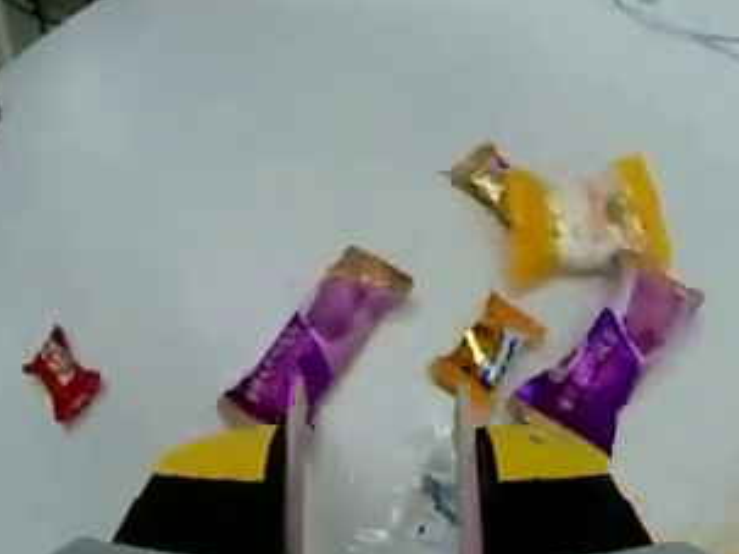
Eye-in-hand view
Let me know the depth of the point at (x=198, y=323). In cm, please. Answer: The point at (x=198, y=323) sits about 22.2 cm away.
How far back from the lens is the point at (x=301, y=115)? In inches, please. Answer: It's about 11.2 in away.
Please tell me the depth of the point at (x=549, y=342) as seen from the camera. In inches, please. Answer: It's 7.5 in away.
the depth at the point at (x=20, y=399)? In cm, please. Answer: The point at (x=20, y=399) sits about 21.3 cm away.
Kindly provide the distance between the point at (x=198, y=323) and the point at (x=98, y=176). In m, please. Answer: approx 0.140 m
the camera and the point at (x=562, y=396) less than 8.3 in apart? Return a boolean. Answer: true
